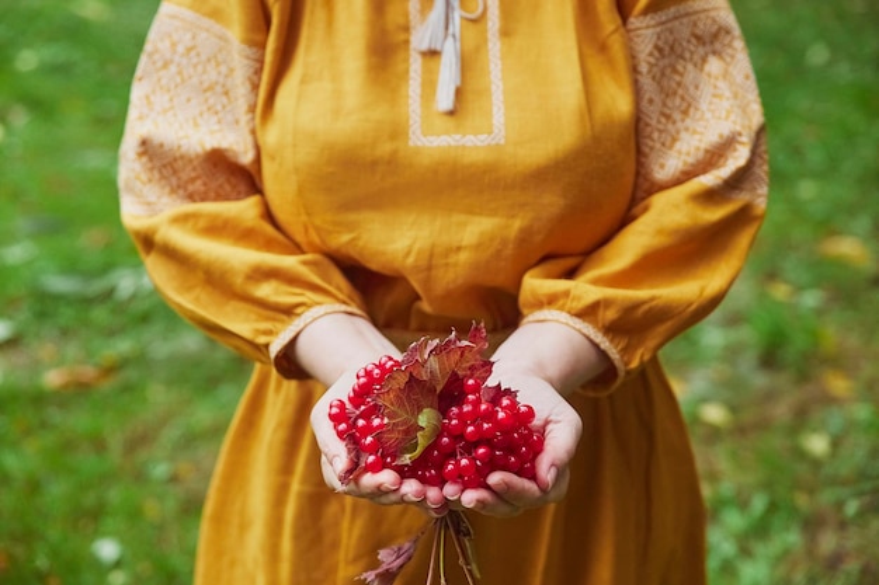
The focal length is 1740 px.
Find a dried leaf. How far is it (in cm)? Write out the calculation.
Pixel: (427, 389)
Endpoints: (384, 451), (475, 324)
Apparent span = √((475 - 384)² + (451 - 324)²) = 156 px
Real span ≈ 11.2 cm
Depth = focal length × real span / apparent span = 1740 × 11.2 / 156 = 124.9 cm
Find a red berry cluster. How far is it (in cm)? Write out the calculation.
Pixel: (458, 438)
Endpoints: (329, 415), (542, 446)
Apparent span = √((542 - 329)² + (446 - 415)²) = 215 px
Real span ≈ 15.7 cm
Depth = focal length × real span / apparent span = 1740 × 15.7 / 215 = 127.1 cm
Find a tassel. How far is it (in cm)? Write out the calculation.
Pixel: (448, 77)
Endpoints: (445, 112), (451, 35)
Apparent span = √((451 - 445)² + (112 - 35)²) = 77 px
Real span ≈ 6.3 cm
Depth = focal length × real span / apparent span = 1740 × 6.3 / 77 = 142.4 cm
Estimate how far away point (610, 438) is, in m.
1.550
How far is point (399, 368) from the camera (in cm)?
125.0
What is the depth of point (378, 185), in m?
1.420
